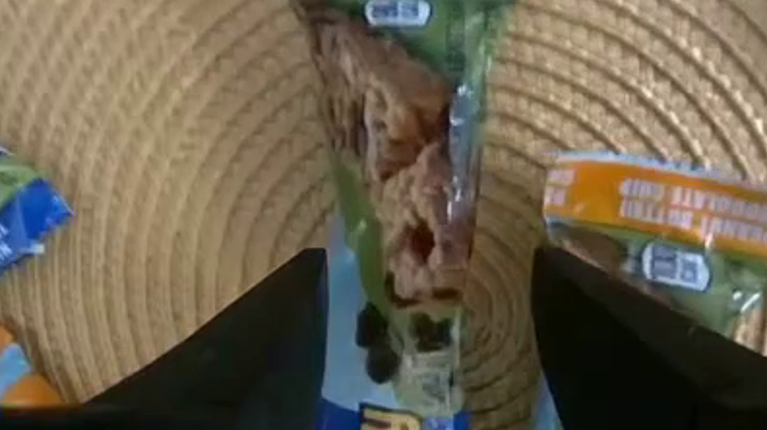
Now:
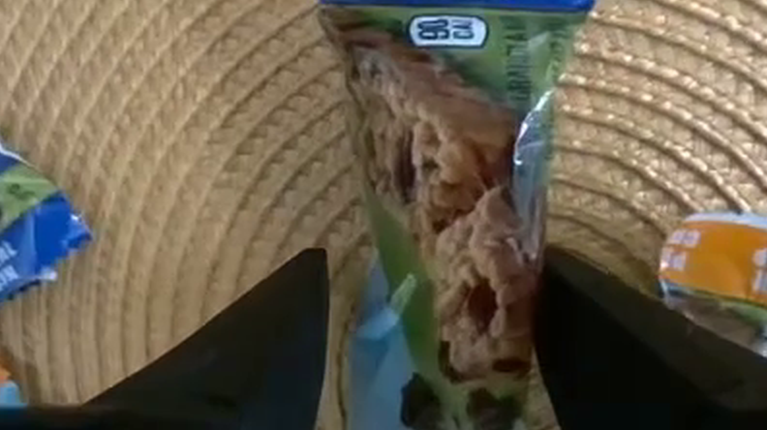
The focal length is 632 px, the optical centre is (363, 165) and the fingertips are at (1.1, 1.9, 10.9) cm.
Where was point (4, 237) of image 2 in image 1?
out of view
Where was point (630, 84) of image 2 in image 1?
[515, 49]
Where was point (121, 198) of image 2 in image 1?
[94, 179]
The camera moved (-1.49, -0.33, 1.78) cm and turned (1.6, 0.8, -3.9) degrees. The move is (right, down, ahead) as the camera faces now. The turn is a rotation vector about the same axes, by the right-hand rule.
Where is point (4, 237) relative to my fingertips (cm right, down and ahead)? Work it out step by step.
Same point in image 1: out of view, so can't triangulate
Depth ≈ 11.4 cm
Right of the camera = (x - centre x) * depth / focal length = (4 - 363) * 11.4 / 632 = -6.5 cm
Down from the camera = (y - centre y) * depth / focal length = (237 - 165) * 11.4 / 632 = 1.3 cm
Offset = (right, down, depth) - fingertips = (-6.5, 1.3, 11.4) - (1.1, 1.9, 10.9) = (-7.6, -0.6, 0.5) cm
Between the fingers? no
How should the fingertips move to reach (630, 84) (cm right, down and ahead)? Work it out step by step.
Same point in image 1: (515, 49)
Lens distortion: small
With the camera's turn undone = (515, 49) rotated by (-1.6, -0.8, 3.9) degrees = (512, 78)
Disparity in x = 512 - 630 = -118 px
Pixels from centre = 512 - 363 = 149 px
Depth = (focal length * move right - pixels from centre * move ahead) / disparity = (632 * (-1.49) - 149 * 1.78) / (-118) = (-941.68 - 265.22) / (-118) = -1206.9 / (-118) = 10.2 cm
Right of the camera = (x - centre x) * depth / focal length = (630 - 363) * 10.2 / 632 = 4.3 cm
Down from the camera = (y - centre y) * depth / focal length = (84 - 165) * 10.2 / 632 = -1.3 cm
Offset = (right, down, depth) - fingertips = (4.3, -1.3, 10.2) - (1.1, 1.9, 10.9) = (3.2, -3.2, -0.7) cm
Between the fingers? no
